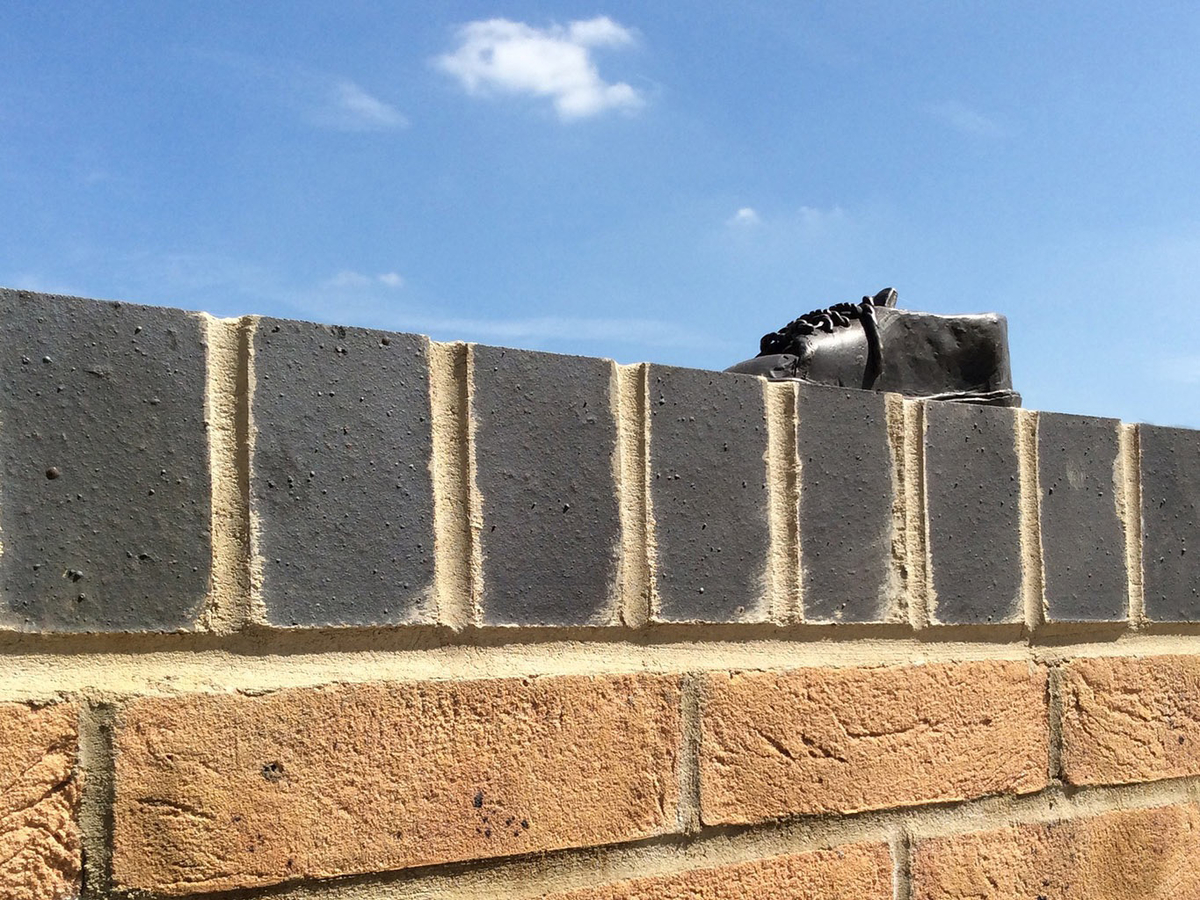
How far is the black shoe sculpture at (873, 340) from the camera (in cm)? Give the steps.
Opposite edges: (726, 369), (1020, 407)
Actual span ≈ 16.4 cm
Span in the image = sqrt((1020 - 726)^2 + (407 - 369)^2) = 296 px
Focal length ≈ 1340 px
Depth = focal length * actual span / span in the image = 1340 * 16.4 / 296 = 74.2 cm
